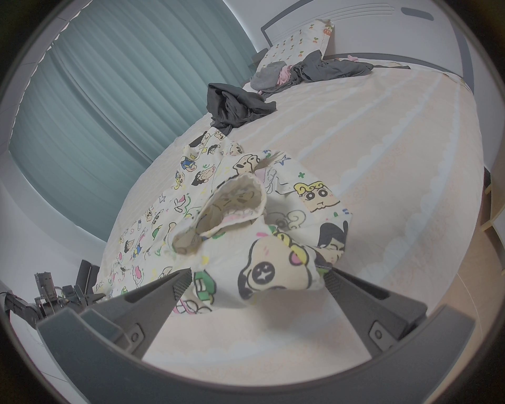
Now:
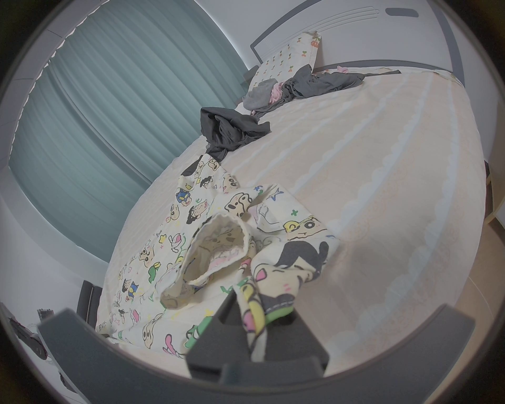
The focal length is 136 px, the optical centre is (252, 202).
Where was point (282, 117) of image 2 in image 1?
[289, 98]
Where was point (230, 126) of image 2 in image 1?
[237, 102]
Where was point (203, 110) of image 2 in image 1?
[210, 85]
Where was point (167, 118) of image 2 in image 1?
[171, 97]
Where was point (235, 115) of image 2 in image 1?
[242, 92]
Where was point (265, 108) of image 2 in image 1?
[272, 89]
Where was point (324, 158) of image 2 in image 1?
[327, 134]
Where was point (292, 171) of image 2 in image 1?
[296, 144]
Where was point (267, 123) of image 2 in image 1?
[274, 102]
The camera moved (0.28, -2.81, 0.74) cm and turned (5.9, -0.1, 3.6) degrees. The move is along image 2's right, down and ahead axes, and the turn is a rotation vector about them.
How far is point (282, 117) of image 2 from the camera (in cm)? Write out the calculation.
Match in image 1: (289, 98)
Lens distortion: too large to triangulate
Depth ≈ 35.0 cm
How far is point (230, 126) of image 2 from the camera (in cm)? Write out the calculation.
Match in image 1: (237, 102)
Lens distortion: too large to triangulate
Depth ≈ 32.7 cm
